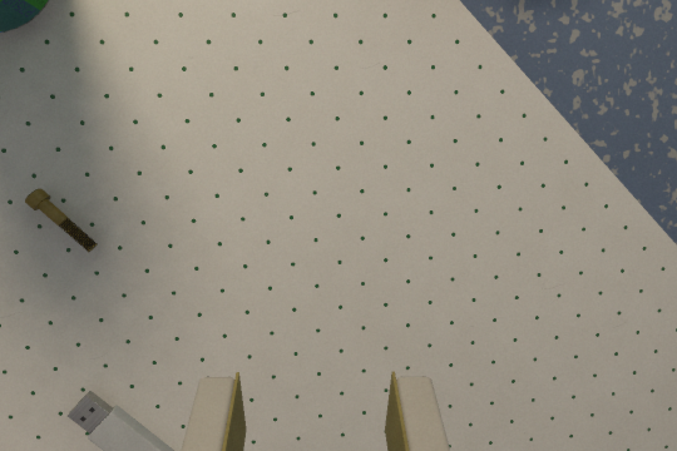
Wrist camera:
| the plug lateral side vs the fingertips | left |
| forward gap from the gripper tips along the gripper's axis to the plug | 0.044 m |
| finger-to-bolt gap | 0.125 m |
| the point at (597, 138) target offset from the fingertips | 0.122 m to the right, 0.024 m up, 0.115 m forward |
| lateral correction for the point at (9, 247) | left |
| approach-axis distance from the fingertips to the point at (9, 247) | 0.077 m |
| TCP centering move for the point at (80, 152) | 0.091 m to the left, 0.027 m up |
